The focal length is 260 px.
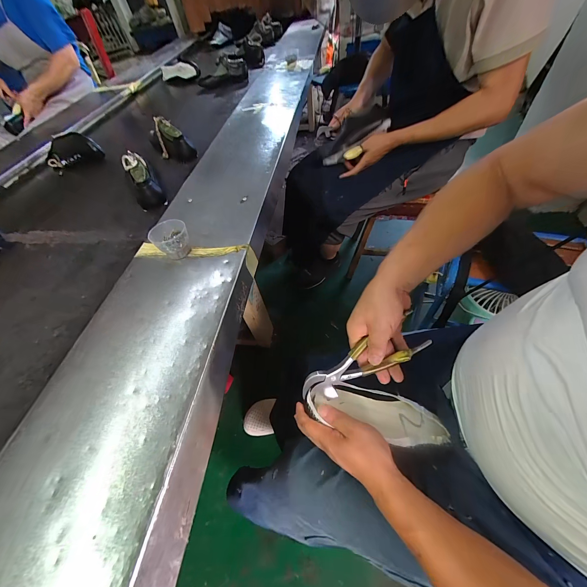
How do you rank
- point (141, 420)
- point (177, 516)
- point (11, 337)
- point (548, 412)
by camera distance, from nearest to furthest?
point (548, 412)
point (177, 516)
point (141, 420)
point (11, 337)

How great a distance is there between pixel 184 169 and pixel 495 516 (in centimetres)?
98.3

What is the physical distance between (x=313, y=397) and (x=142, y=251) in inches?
16.45

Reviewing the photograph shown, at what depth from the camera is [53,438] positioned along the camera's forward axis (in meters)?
0.312

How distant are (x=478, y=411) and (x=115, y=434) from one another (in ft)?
1.440

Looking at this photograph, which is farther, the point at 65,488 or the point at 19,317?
the point at 19,317

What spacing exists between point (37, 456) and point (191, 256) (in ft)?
1.084

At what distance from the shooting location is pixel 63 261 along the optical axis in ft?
1.878

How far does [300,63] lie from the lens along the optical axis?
1.127 metres

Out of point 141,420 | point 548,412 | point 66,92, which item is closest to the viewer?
point 548,412

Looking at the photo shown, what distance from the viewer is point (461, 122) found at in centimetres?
70.7

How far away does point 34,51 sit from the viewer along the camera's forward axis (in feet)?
4.263

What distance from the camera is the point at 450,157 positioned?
782mm

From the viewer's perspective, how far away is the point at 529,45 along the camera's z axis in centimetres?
58.7

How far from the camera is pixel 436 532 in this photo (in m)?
0.266

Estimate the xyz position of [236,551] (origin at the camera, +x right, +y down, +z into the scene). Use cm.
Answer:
(-16.6, 74.9, 75.2)

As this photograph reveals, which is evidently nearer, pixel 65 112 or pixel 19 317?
pixel 19 317

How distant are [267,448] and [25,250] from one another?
0.892 metres

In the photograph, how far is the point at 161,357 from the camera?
0.362 meters

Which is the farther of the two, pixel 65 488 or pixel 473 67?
pixel 473 67

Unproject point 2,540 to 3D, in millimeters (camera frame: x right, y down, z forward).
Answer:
(-292, 249, 260)

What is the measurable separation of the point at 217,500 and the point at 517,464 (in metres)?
0.872

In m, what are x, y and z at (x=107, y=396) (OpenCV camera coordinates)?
(-0.241, 0.134, 0.337)
